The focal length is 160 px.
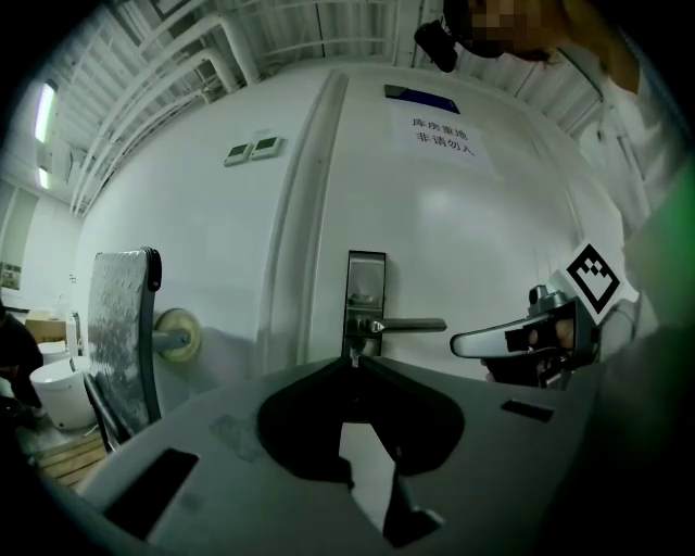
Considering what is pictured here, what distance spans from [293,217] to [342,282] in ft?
0.570

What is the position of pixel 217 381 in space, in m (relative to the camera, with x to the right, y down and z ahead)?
(-0.321, 0.257, 0.293)

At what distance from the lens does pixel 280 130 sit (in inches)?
15.77

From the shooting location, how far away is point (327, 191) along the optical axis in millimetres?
323

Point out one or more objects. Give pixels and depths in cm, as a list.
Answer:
- printed notice (439,134): 35.0 cm

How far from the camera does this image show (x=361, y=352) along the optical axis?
0.860 feet

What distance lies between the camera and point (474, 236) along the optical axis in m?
0.302

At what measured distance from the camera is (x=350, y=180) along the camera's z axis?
32.7 centimetres

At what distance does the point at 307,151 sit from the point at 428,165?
302 mm

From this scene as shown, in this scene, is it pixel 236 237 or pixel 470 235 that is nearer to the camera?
pixel 470 235

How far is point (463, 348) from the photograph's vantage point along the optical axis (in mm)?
140

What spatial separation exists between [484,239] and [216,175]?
0.772 meters

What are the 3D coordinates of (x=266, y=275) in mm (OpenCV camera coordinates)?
(-165, -2, 305)

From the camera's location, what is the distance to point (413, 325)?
8.49 inches

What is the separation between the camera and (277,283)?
30.3cm

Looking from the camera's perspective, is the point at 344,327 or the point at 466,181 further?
the point at 466,181

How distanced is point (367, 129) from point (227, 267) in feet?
1.659
